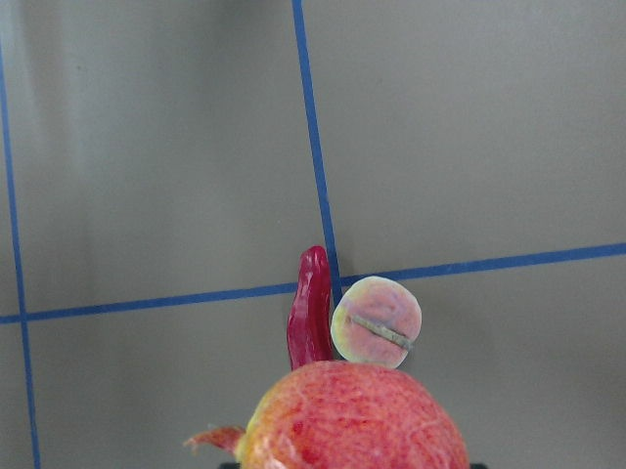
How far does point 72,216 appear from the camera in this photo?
54.2 centimetres

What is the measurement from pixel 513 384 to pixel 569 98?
0.260 metres

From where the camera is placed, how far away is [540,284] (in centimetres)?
40.2

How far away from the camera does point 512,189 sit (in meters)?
0.409

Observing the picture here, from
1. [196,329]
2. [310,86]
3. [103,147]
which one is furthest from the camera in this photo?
[103,147]

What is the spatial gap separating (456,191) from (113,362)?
1.386 feet

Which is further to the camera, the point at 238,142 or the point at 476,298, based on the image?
the point at 238,142

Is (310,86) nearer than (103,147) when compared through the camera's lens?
Yes

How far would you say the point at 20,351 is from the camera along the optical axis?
0.561 m

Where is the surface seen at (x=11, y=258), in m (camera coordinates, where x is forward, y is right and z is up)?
(0.567, -0.381, -0.032)

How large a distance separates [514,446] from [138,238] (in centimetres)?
43.8

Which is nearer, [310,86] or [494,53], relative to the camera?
[494,53]

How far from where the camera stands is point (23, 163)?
1.851 feet

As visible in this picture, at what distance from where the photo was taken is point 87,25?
54.2 cm

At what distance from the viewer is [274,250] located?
0.471m

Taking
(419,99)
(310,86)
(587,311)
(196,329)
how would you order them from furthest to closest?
1. (196,329)
2. (310,86)
3. (419,99)
4. (587,311)

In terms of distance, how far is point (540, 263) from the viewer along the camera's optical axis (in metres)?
0.402

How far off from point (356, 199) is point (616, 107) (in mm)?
239

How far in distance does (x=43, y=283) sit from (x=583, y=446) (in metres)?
0.601

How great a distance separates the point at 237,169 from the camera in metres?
0.484

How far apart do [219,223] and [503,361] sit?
0.312 m

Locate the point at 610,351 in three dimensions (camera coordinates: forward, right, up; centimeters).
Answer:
(38.5, 25.5, -10.2)

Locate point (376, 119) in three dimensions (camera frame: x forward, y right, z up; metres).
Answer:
(0.444, 0.062, 0.112)
